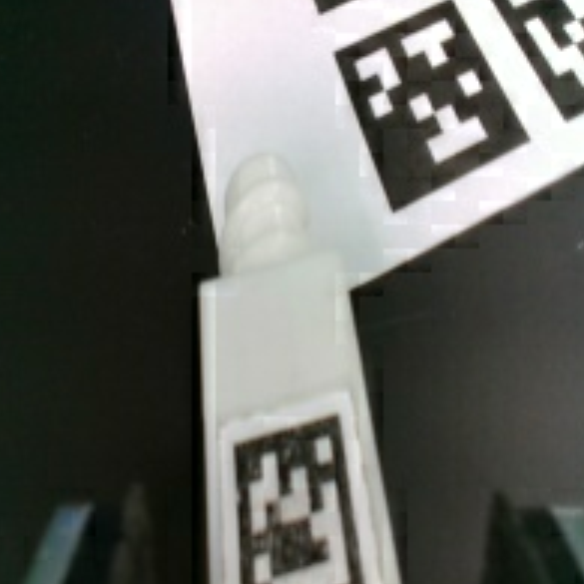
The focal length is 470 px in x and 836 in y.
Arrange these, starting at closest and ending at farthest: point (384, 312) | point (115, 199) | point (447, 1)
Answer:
1. point (384, 312)
2. point (115, 199)
3. point (447, 1)

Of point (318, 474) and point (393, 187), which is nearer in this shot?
point (318, 474)

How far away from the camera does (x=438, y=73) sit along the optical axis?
162 mm

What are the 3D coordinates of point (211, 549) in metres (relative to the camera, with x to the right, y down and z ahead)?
(-0.013, 0.024, 0.077)

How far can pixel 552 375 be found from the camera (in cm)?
11.9

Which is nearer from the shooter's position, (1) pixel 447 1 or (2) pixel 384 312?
(2) pixel 384 312

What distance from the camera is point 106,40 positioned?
180 mm

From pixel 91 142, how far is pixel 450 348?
0.120 meters

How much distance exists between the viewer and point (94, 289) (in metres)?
0.137

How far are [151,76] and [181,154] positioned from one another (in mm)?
28

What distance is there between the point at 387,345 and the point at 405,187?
0.034 m

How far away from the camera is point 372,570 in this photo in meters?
0.075

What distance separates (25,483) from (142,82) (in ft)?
0.288

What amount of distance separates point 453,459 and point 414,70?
0.083 m

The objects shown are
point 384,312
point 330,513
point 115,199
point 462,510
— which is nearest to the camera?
point 330,513

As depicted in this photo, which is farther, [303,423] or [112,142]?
[112,142]

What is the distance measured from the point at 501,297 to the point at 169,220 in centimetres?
9.7

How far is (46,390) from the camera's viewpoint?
0.125m

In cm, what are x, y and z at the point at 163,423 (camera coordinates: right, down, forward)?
(-3.3, 1.9, 12.0)

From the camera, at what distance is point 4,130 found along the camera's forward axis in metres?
0.164

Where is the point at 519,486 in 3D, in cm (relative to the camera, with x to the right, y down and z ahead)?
(5.2, 2.5, 10.9)

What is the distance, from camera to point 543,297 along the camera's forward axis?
0.127 m

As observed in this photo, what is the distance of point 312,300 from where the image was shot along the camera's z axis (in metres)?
0.094
